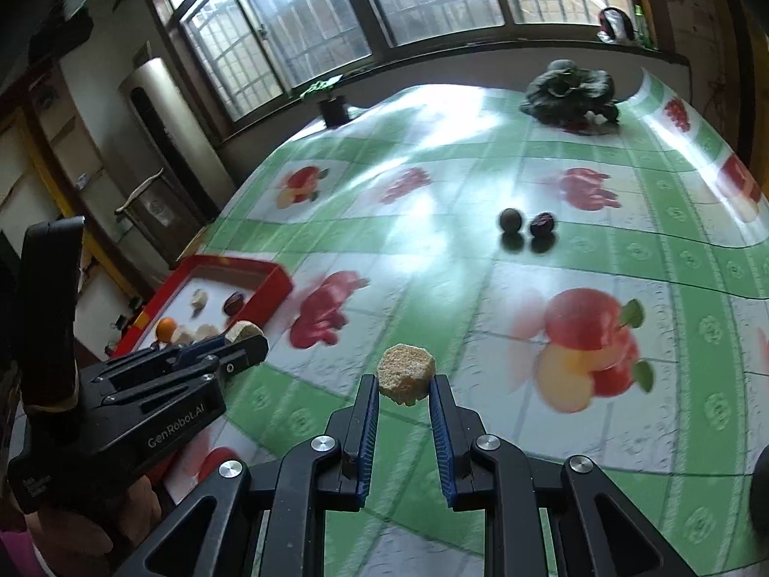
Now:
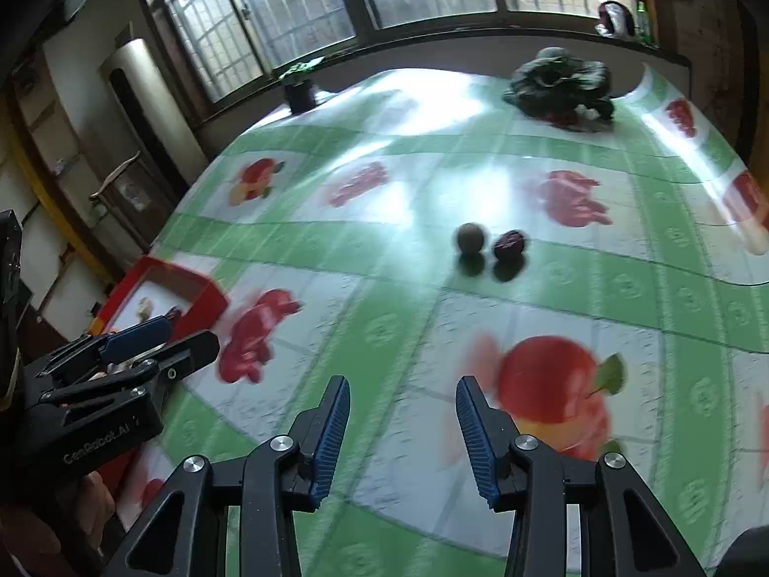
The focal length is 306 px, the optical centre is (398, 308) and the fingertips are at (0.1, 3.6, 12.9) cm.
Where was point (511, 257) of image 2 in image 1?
[544, 234]
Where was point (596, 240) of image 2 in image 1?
[609, 220]
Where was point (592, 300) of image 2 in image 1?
[611, 262]
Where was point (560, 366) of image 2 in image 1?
[592, 309]
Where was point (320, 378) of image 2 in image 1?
[394, 334]
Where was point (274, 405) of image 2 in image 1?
[353, 360]
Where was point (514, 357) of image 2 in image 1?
[555, 305]
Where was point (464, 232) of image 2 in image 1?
[505, 216]
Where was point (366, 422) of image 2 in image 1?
[443, 361]
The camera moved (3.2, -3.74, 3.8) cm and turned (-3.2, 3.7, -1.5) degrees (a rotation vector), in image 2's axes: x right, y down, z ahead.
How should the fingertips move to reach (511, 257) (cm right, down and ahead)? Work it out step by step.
Same point in image 1: (544, 234)
Lens distortion: too large to triangulate
Depth by eye ≈ 19.0 cm
Right of the camera ≈ 7.5 cm
Down from the camera ≈ -3.3 cm
From the fingertips = (right, down, depth) - fingertips = (7.5, -3.3, 19.0) - (0.1, 3.6, 12.9) = (7.4, -6.9, 6.1) cm
If I closed now, would that point be between the fingertips? no
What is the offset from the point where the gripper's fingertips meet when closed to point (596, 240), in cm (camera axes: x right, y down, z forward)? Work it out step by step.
Same point in image 1: (609, 220)
Lens distortion: too large to triangulate
Depth by eye ≈ 18.8 cm
Right of the camera ≈ 14.6 cm
Down from the camera ≈ -5.0 cm
From the fingertips = (right, down, depth) - fingertips = (14.6, -5.0, 18.8) - (0.1, 3.6, 12.9) = (14.5, -8.6, 5.9) cm
If I closed now, would that point be between the fingertips? no
